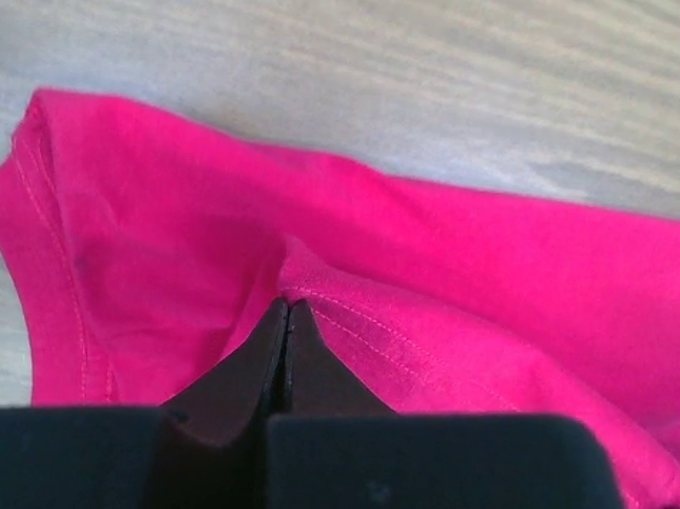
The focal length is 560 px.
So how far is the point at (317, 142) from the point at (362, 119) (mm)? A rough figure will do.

about 20 mm

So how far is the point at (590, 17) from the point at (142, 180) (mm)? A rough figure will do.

about 187 mm

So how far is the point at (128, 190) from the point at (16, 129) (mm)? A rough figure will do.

about 40 mm

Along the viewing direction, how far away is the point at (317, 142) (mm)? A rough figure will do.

about 206 mm

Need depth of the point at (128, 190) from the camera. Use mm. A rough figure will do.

about 181 mm

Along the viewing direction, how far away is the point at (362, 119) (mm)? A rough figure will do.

about 209 mm

